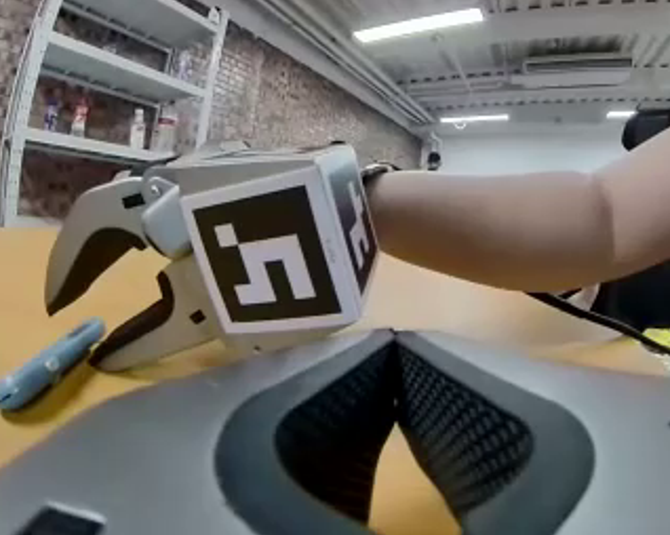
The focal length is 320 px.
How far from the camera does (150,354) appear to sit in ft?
0.591

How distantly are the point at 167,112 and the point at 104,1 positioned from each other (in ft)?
2.415

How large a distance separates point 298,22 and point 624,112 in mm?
4646

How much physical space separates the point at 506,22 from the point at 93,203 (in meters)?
3.583

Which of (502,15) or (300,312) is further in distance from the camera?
(502,15)

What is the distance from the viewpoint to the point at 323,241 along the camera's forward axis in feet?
0.365

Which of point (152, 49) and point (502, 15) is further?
point (502, 15)

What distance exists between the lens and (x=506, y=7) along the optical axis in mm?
2142

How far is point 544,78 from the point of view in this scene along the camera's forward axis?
2973 mm

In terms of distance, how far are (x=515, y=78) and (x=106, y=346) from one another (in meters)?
4.574

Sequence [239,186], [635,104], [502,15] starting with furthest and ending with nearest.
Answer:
[635,104]
[502,15]
[239,186]

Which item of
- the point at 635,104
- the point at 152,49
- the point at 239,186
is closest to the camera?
the point at 239,186

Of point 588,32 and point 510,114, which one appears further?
point 510,114

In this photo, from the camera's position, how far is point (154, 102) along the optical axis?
183.7 cm

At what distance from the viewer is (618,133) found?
3.227 m

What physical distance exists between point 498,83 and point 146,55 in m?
4.241

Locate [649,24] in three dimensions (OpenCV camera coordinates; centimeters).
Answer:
(294.1, -204.9, 150.0)

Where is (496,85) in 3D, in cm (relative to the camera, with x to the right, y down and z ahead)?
(230.5, -252.0, 366.5)

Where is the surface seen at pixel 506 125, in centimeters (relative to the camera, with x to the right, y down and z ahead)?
(263.5, -207.9, 409.3)

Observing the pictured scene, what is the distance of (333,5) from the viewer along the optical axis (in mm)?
2524

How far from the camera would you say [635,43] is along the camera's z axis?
6.863 feet

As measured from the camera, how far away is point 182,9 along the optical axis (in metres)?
1.296

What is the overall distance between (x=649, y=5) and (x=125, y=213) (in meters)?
3.979
